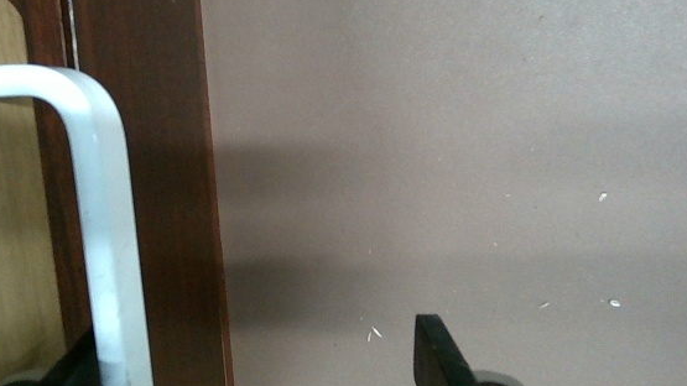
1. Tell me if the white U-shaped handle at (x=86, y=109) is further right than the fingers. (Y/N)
N
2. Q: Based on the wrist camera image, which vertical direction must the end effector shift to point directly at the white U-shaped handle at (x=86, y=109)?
up
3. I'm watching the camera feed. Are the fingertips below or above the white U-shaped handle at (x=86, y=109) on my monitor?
below
